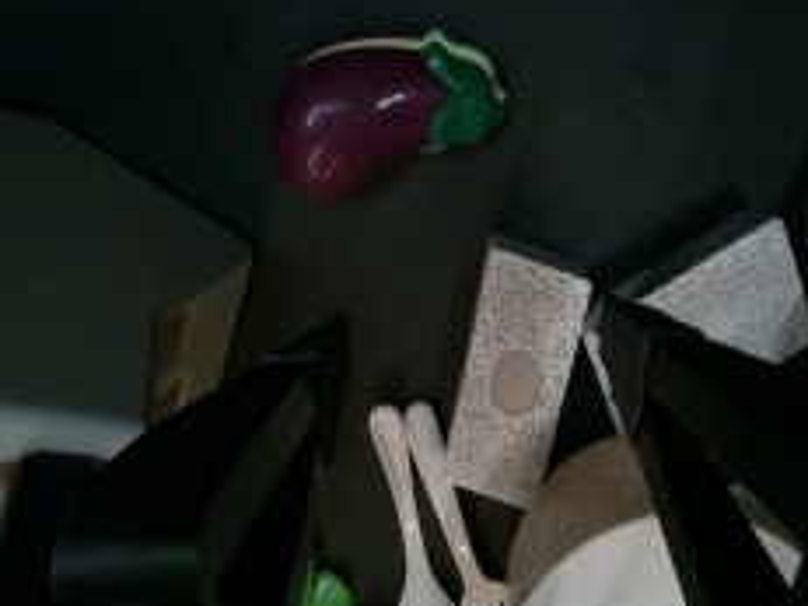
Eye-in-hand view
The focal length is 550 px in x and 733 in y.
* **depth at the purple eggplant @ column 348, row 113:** 17.4 cm.
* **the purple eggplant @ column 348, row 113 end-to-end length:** 7.4 cm.
